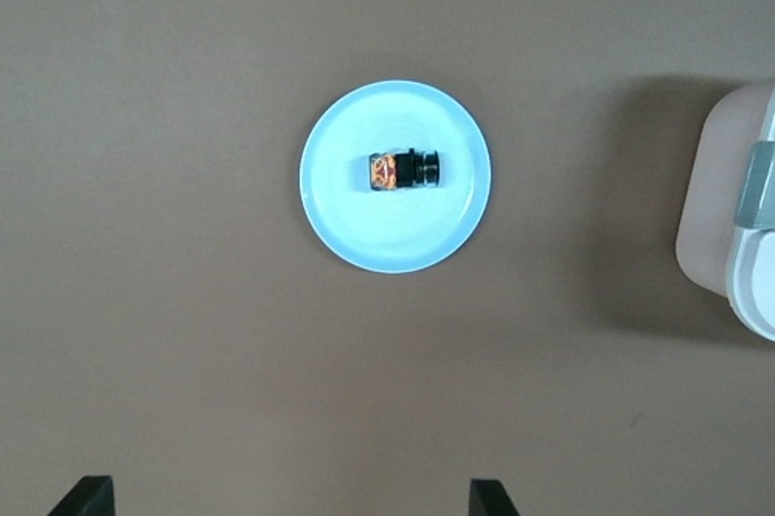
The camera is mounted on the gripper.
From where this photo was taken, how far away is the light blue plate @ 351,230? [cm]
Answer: 60.9 cm
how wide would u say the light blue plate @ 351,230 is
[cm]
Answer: 18.6 cm
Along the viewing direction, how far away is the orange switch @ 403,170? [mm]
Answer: 576 mm
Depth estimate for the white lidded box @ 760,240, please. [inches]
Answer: 17.9 in
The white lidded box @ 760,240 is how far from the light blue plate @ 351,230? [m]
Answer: 0.343 m
